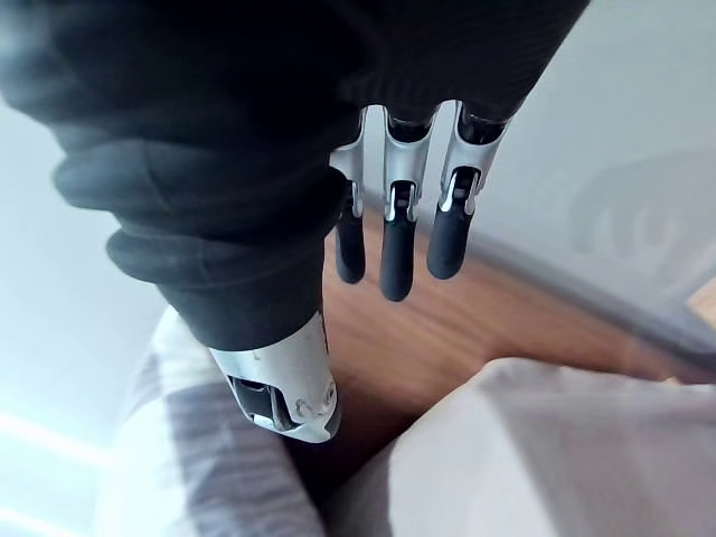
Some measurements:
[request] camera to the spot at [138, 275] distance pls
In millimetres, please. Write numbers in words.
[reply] Sixty-two millimetres.
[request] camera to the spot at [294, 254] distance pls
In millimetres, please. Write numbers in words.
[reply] Sixty-four millimetres.
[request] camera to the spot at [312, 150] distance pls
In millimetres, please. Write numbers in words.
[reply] Fifty-four millimetres.
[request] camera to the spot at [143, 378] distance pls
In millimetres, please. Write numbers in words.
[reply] Three hundred millimetres.
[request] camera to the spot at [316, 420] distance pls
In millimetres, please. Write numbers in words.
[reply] Ninety-eight millimetres.
